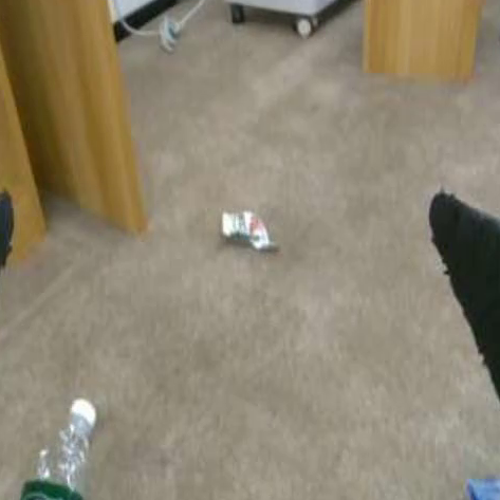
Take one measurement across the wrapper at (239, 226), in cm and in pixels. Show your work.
Physical size ≈ 7.8 cm
Opposite edges: (221, 221), (270, 236)
Apparent size = √((270 - 221)² + (236 - 221)²) = 51 px
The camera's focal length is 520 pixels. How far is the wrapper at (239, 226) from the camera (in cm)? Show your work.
Distance = focal length × physical size / apparent size = 520 × 7.8 / 51 = 79.5 cm
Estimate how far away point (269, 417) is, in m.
0.586
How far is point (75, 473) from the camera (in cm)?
53.5
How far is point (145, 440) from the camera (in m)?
0.593
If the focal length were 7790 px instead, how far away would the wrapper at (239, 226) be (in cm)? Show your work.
Distance = focal length × physical size / apparent size = 7790 × 7.8 / 51 = 1191.4 cm
